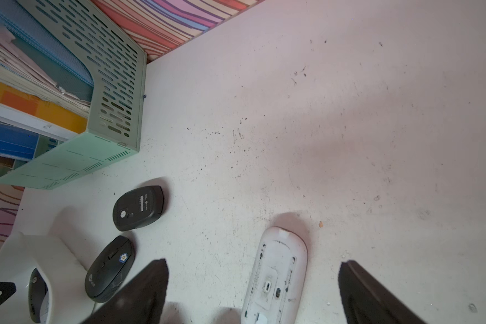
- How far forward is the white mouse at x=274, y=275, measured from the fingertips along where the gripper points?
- Roughly 6.2 cm
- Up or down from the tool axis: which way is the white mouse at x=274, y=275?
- Down
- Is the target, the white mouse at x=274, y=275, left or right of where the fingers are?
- Right
